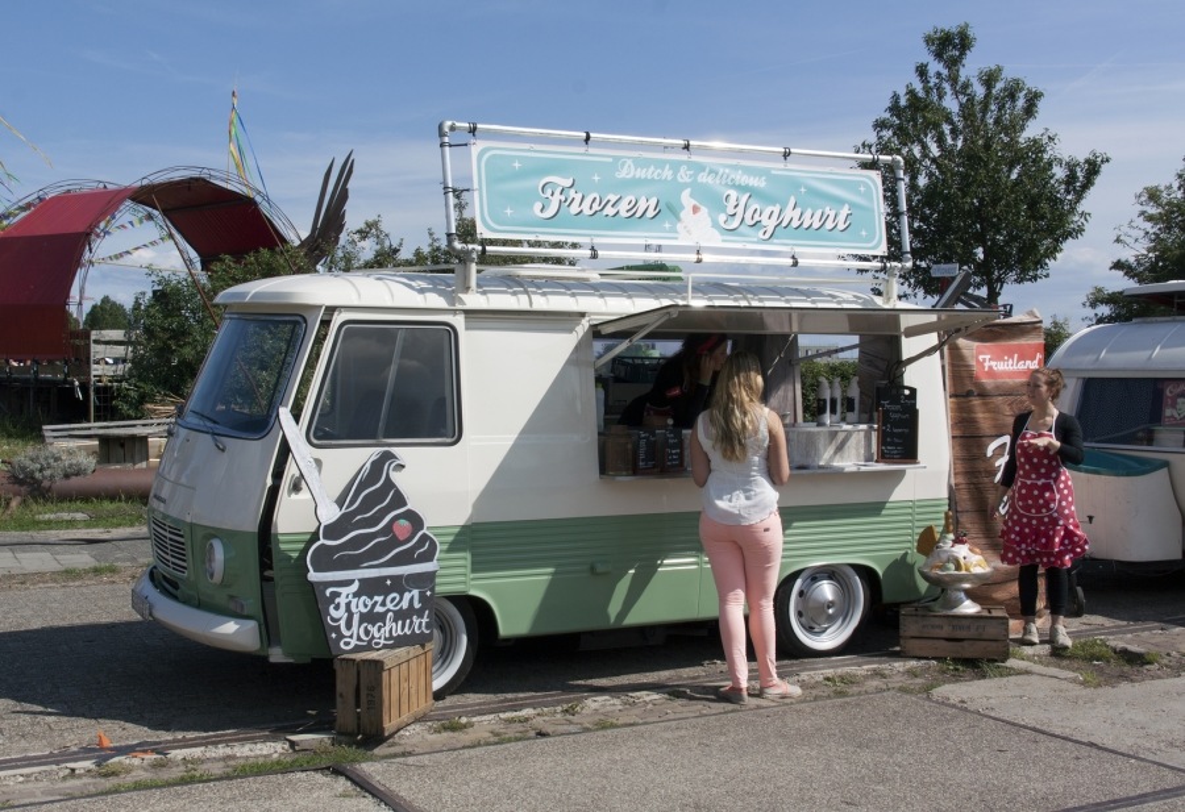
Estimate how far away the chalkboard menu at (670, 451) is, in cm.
698.8
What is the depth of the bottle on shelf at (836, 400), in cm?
786.1
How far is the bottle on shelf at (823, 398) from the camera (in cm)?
774.2
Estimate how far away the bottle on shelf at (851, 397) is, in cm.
810.2
